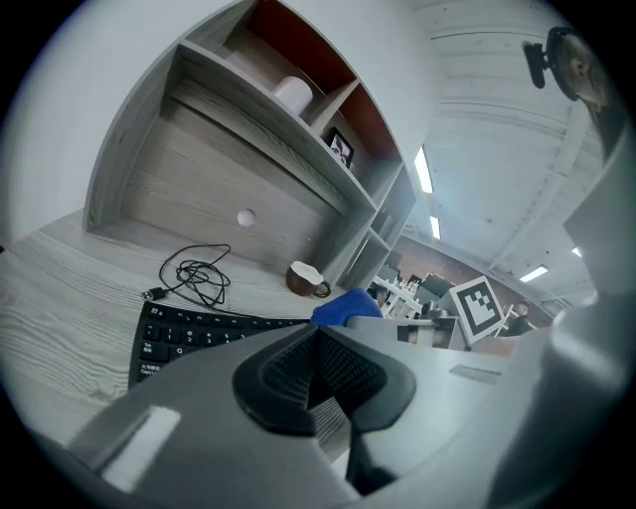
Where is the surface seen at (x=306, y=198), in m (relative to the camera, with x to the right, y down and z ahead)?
(-0.035, -0.172, 0.459)

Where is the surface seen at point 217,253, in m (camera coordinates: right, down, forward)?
(-0.258, 0.002, 0.343)

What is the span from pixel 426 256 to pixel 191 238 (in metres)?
5.364

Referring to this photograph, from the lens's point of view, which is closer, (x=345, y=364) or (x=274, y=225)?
(x=345, y=364)

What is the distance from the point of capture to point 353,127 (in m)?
0.414

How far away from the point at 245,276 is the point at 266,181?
0.255 metres

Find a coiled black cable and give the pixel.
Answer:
(199, 273)

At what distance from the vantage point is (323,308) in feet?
0.659

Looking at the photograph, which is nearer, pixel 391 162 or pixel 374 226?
pixel 391 162

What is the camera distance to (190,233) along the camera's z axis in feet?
1.013

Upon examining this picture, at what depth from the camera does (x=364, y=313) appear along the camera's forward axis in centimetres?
19.1

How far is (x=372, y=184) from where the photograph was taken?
508 mm

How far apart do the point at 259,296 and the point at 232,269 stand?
0.099 meters

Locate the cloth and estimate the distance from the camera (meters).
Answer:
[344, 304], 0.204 meters

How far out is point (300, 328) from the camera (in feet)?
0.335

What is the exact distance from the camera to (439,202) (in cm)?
268.5

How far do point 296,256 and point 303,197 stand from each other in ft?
0.688

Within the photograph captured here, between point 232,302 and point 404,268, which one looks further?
point 404,268

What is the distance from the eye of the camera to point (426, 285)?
2.039m
